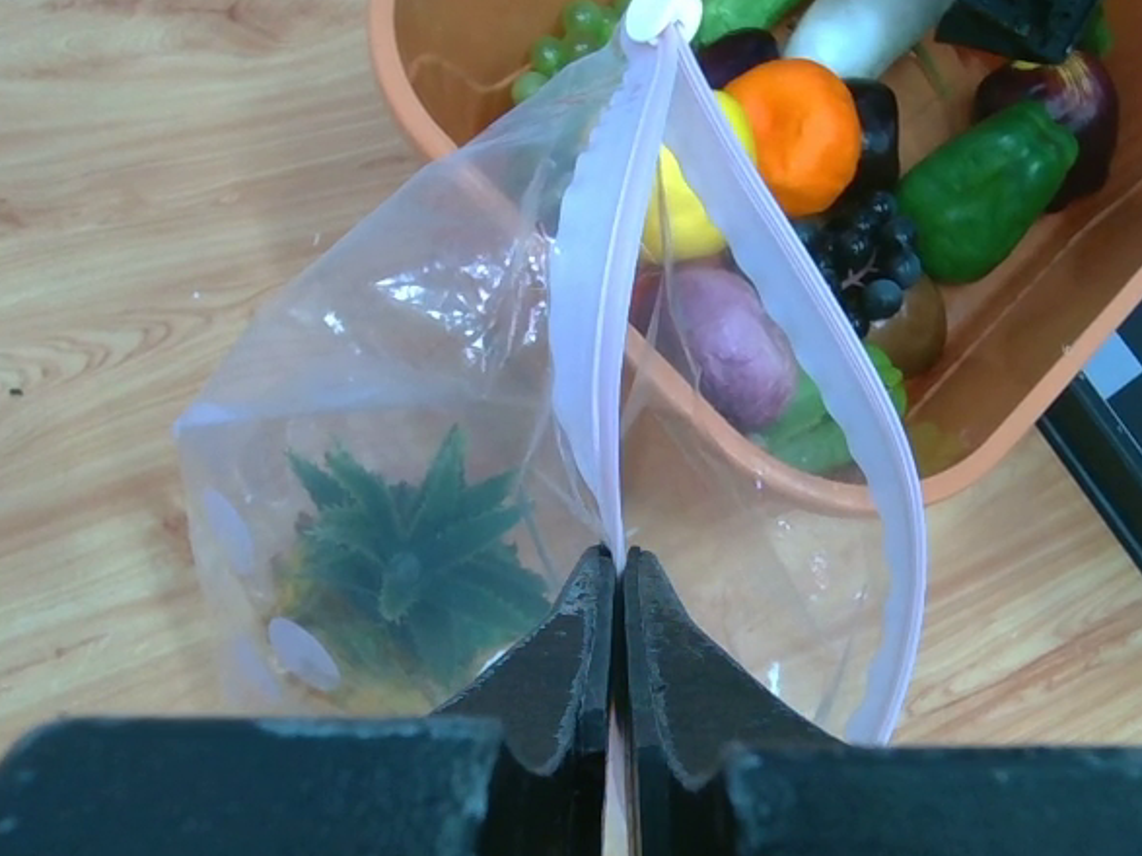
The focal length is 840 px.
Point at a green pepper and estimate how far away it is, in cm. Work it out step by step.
Pixel: (975, 189)
Endpoints: (943, 146), (1025, 229)
Apparent size = √((1025 - 943)² + (229 - 146)²) = 117 px
Real size ≈ 5.9 cm
Distance = focal length × real size / apparent size = 840 × 5.9 / 117 = 42.4 cm
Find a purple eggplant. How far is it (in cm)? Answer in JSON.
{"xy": [742, 47], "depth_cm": 43.6}
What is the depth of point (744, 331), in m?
0.325
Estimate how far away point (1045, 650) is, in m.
0.454
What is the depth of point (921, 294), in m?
0.412
